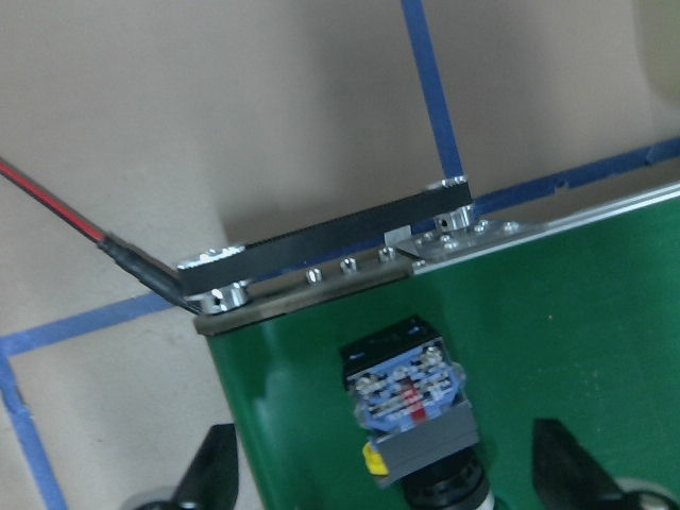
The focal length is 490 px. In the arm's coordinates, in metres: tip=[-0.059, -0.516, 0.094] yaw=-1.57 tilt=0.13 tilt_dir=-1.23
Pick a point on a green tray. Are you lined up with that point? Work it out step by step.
Green tray: at (560, 324)
Where the gripper would land: (375, 419)
Offset right in the image ~ 0.075 m
Offset up in the image ~ 0.028 m
Image right, in the arm's axes = (cos(yaw), sin(yaw)) = (cos(-1.57), sin(-1.57)) = (0.001, -1.000)
Image up, in the arm's axes = (-sin(yaw), cos(yaw)) = (1.000, 0.001)
Move = offset right * image right + offset up * image up = 0.075 * (0.001, -1.000) + 0.028 * (1.000, 0.001) = (0.028, -0.075) m
Goal = tip + move = (-0.059, -0.516) + (0.028, -0.075) = (-0.031, -0.591) m
Length of the move = sqrt(0.028**2 + (-0.075)**2) = 0.080 m
Lined up (within 0.02 m)? 0.080 >= 0.02, so no
